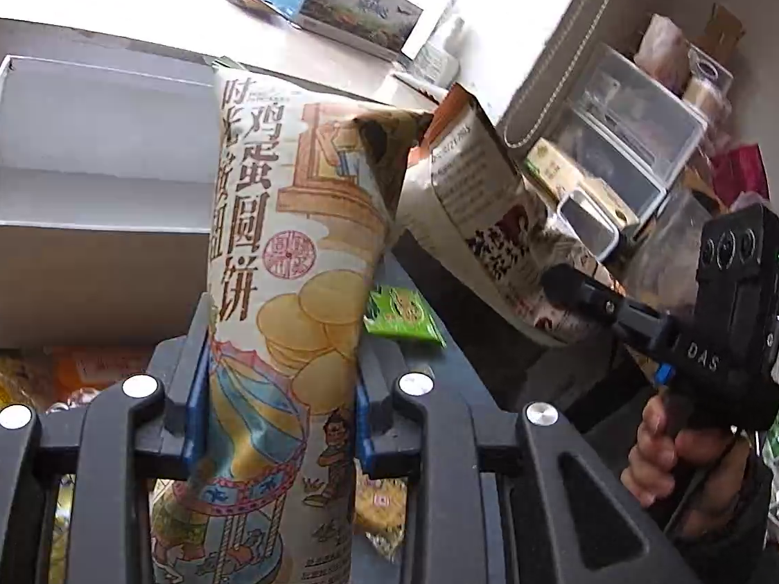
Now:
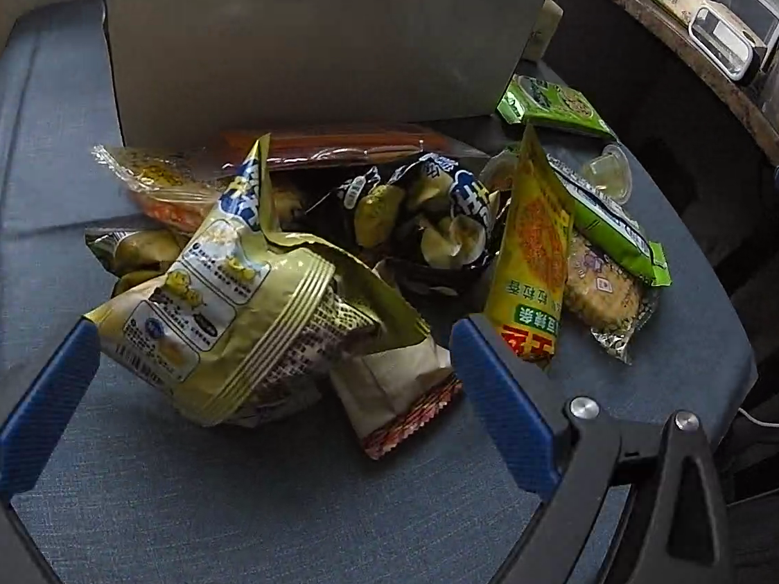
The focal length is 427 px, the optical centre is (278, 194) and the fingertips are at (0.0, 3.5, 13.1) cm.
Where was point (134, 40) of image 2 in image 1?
out of view
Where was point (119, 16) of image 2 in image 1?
out of view
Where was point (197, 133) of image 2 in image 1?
[50, 344]
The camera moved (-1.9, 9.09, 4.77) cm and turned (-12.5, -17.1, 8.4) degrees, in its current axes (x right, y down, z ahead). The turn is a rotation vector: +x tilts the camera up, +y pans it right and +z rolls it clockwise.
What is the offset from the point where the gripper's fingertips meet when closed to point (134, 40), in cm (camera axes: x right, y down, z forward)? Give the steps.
Match in image 1: out of view, so can't triangulate
Depth by eye ~ 18.6 cm
Right of the camera ~ -6.9 cm
Down from the camera ~ -7.4 cm
Offset = (right, down, depth) - fingertips = (-6.9, -7.4, 18.6) - (0.0, 3.5, 13.1) = (-6.9, -10.9, 5.5) cm
Between the fingers? no
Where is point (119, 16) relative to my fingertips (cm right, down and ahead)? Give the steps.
Match in image 1: out of view, so can't triangulate
Depth by eye ~ 17.4 cm
Right of the camera ~ -7.3 cm
Down from the camera ~ -8.2 cm
Offset = (right, down, depth) - fingertips = (-7.3, -8.2, 17.4) - (0.0, 3.5, 13.1) = (-7.3, -11.7, 4.3) cm
Between the fingers? no
